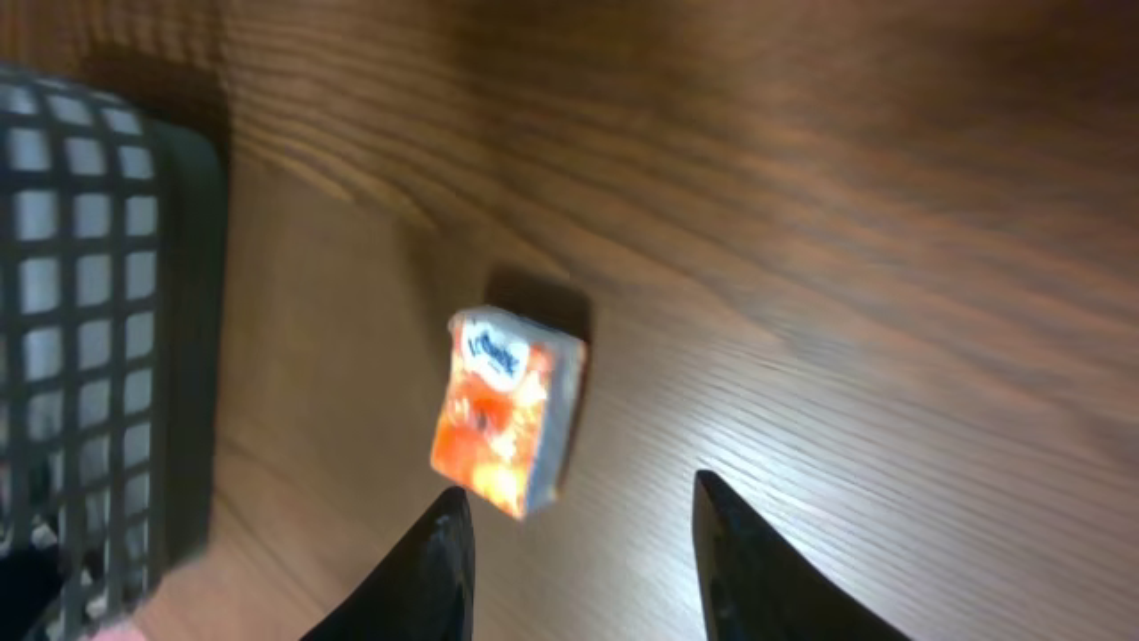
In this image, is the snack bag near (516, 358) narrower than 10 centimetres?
Yes

